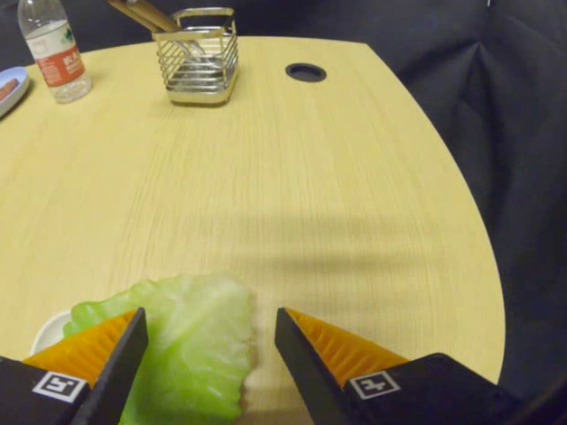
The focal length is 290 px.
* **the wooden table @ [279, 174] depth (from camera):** 25.0 cm
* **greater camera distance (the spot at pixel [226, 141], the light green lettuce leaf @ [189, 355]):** The spot at pixel [226, 141]
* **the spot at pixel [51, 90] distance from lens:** 26.5 cm
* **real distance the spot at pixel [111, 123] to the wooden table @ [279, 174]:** 20.5 cm
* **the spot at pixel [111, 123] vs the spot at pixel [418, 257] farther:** The spot at pixel [111, 123]
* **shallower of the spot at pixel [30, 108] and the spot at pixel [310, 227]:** The spot at pixel [310, 227]
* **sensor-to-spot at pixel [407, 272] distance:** 20.5 cm
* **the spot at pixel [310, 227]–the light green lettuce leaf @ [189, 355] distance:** 13.3 cm
